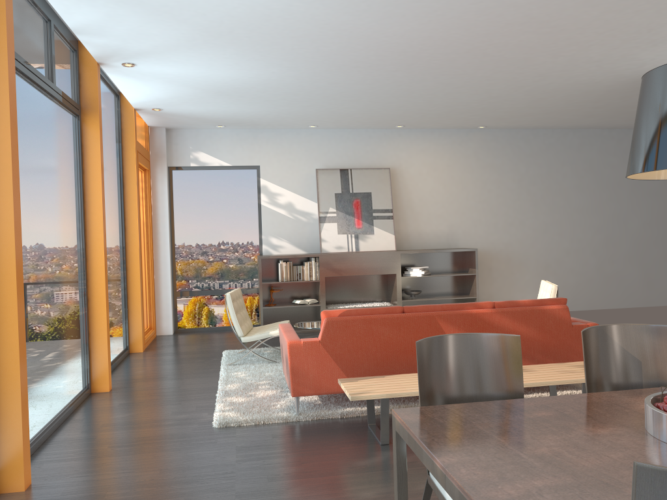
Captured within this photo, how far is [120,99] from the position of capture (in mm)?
7386

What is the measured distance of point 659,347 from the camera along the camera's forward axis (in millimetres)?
2677

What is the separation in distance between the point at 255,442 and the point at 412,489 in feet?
4.20

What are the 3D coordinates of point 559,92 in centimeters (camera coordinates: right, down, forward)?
(284, -192, 726)

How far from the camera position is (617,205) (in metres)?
10.1

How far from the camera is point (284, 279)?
8541mm

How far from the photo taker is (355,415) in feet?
14.9

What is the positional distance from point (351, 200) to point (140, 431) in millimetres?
5516

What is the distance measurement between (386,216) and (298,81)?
332 cm

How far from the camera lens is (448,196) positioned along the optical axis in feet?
31.6

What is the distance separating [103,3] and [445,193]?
21.5ft

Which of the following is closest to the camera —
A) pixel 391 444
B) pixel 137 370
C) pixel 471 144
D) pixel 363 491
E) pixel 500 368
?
pixel 500 368

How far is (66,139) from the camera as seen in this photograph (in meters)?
5.07

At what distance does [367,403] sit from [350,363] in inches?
13.4

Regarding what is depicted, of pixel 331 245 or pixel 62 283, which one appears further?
pixel 331 245

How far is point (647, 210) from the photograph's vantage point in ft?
33.5

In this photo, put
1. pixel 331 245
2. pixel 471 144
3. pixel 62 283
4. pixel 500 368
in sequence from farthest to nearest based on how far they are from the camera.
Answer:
pixel 471 144 > pixel 331 245 > pixel 62 283 > pixel 500 368

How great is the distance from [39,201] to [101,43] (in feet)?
5.12

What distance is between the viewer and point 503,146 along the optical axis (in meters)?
9.76

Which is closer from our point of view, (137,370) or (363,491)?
(363,491)

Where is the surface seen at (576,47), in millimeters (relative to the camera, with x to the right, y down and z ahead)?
(2317, -1878, 5501)

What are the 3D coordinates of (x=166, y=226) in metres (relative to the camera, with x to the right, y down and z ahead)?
(-2.53, -0.28, 8.76)

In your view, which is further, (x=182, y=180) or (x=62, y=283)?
(x=182, y=180)
